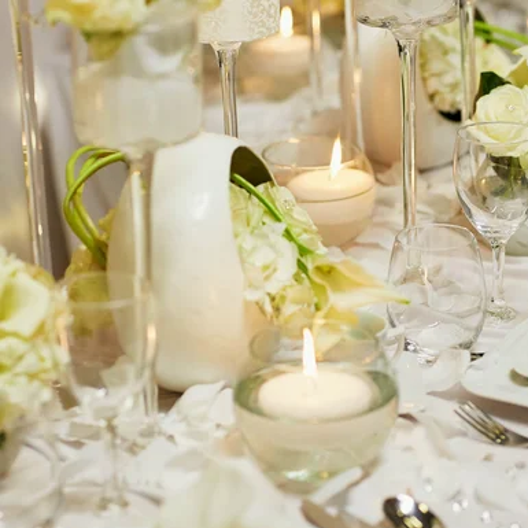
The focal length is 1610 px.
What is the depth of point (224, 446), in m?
1.21
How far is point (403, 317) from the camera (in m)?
1.38
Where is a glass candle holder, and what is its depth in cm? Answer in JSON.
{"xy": [316, 402], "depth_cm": 114.8}
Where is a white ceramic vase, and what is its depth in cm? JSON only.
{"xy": [194, 259], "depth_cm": 122.8}
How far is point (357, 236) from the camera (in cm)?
164.3
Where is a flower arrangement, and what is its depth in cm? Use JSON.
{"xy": [261, 251], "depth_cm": 126.0}
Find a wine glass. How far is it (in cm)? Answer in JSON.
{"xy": [107, 354], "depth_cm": 112.1}
